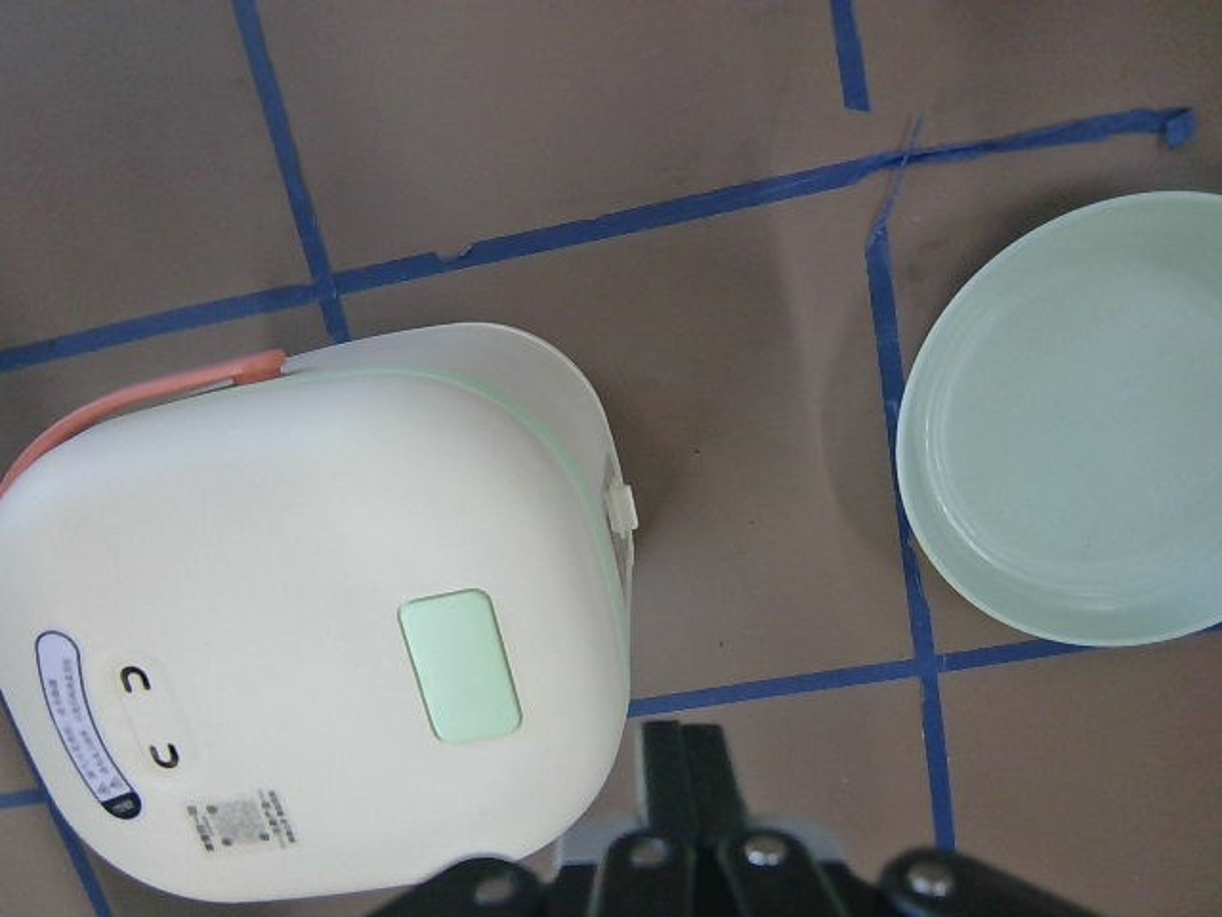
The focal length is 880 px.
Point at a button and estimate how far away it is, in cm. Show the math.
Position in the image: (451, 631)
Endpoints: (417, 678), (504, 656)
Size in the image = √((504 - 417)² + (678 - 656)²) = 90 px
Physical size ≈ 2.5 cm
Depth = focal length · physical size / size in the image = 880 · 2.5 / 90 = 24.4 cm
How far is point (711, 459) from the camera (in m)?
0.414
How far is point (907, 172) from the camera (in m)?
0.373
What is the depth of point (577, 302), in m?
0.397
